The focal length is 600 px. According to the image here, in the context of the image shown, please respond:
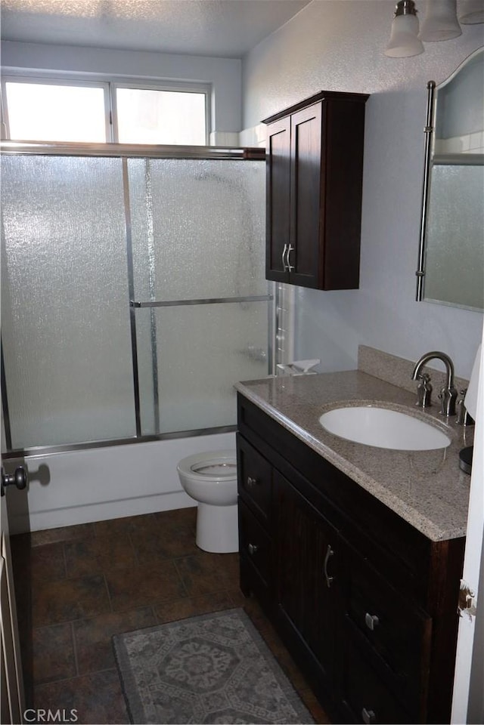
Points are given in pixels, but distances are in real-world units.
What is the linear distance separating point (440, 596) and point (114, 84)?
3.48 meters

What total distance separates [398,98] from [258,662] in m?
2.00

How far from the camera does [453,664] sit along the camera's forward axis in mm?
1198

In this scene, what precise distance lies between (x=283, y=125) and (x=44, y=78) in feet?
5.91

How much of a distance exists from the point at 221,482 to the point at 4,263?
142 cm

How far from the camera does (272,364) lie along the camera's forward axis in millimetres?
3330

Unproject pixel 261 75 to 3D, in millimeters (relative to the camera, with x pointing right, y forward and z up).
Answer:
(108, 3361, 1614)

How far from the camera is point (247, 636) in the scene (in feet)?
7.07

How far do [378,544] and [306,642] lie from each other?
24.5 inches

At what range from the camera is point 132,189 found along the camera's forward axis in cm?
289

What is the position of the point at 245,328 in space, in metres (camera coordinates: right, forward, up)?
(0.02, 3.25, 0.18)

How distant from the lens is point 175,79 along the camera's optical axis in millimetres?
3684

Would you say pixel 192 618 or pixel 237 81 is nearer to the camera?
pixel 192 618

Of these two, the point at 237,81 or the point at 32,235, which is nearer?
the point at 32,235

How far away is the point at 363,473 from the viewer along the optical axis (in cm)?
140

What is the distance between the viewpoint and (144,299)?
3023 millimetres

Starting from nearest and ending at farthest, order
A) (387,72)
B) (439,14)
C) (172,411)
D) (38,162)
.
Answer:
(439,14) < (387,72) < (38,162) < (172,411)

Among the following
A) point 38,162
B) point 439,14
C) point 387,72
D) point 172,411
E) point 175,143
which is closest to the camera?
point 439,14

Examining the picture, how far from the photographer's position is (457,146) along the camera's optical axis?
1.81m

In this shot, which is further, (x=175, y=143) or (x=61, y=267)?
(x=175, y=143)

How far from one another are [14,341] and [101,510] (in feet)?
3.17

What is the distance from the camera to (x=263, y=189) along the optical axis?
312 cm

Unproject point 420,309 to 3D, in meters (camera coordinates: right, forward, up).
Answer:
(0.62, 2.08, 0.19)
